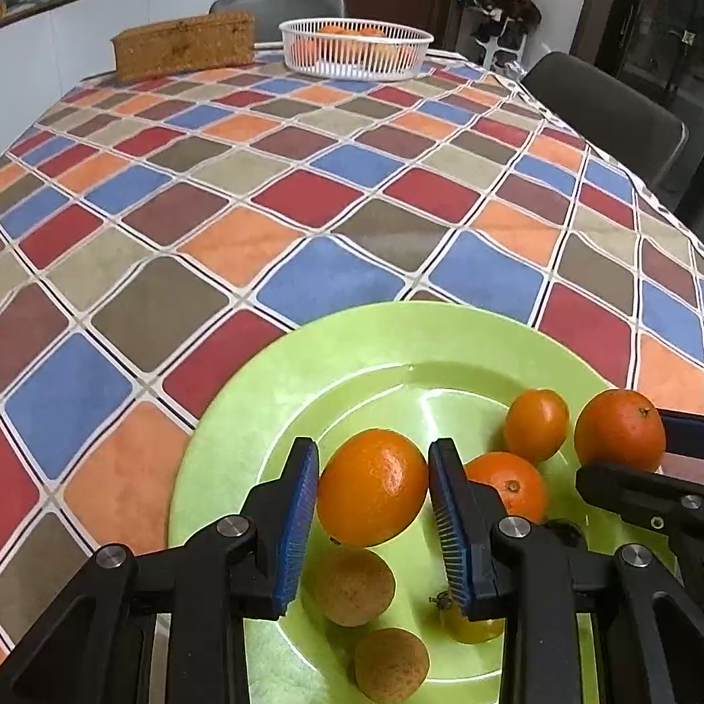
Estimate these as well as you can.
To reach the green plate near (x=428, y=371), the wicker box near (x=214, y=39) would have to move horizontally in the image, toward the right.
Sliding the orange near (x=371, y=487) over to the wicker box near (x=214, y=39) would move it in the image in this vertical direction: up.
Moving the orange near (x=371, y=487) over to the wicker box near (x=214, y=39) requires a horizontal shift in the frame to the left.
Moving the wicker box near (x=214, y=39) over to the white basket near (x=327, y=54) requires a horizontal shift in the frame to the right.
